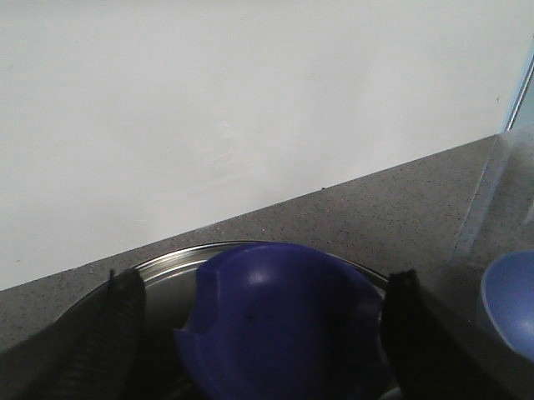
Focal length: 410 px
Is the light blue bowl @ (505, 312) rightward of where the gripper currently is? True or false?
True.
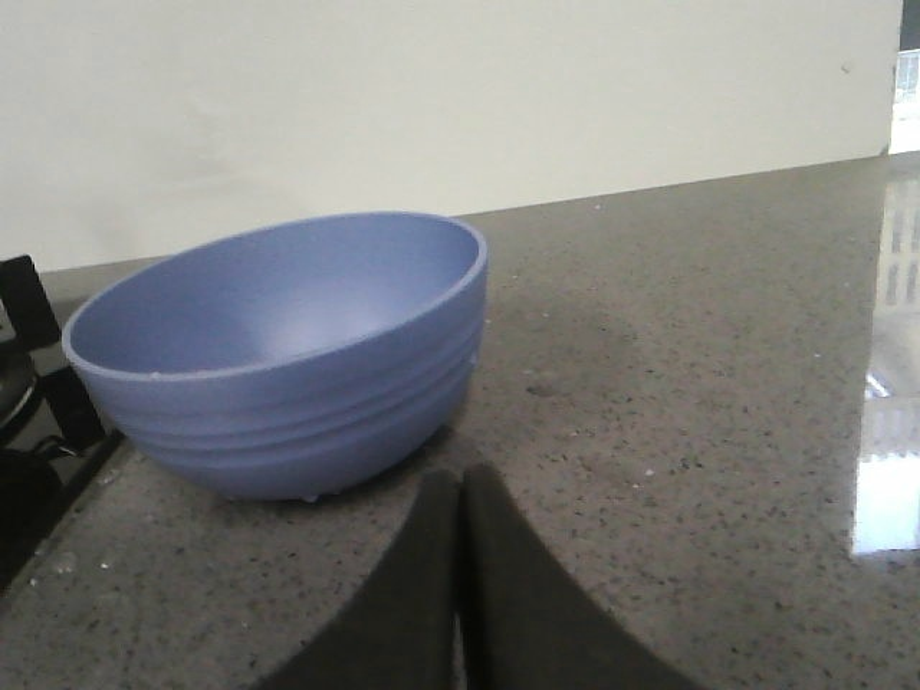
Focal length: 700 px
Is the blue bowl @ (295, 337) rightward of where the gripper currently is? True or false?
False.
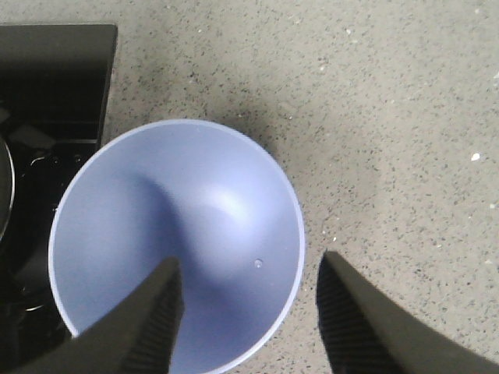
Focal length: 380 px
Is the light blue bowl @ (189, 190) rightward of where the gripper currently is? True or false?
False.
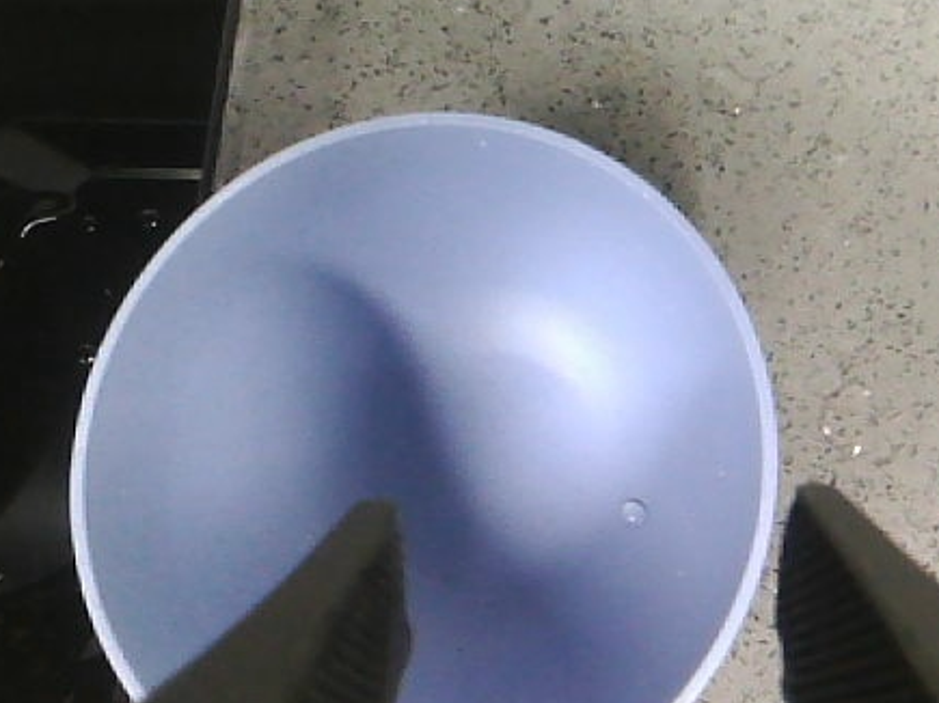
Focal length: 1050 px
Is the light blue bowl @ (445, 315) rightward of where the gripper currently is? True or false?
False.
